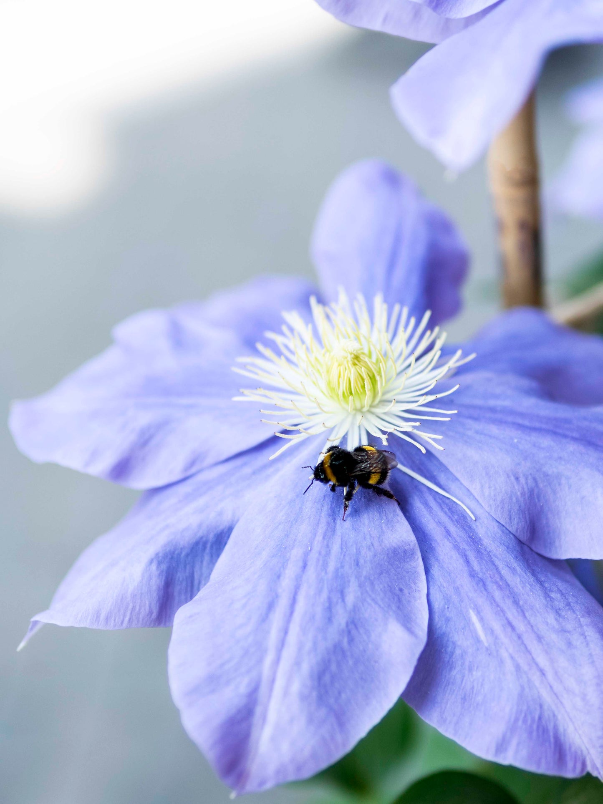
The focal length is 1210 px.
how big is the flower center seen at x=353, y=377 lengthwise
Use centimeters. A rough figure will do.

4cm

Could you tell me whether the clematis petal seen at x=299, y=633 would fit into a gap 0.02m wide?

No

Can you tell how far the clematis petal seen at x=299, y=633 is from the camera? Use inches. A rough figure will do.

8in

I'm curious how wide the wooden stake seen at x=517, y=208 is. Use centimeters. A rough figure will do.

1cm

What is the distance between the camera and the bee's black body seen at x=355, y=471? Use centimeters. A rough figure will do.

22cm

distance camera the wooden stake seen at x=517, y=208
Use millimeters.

267mm

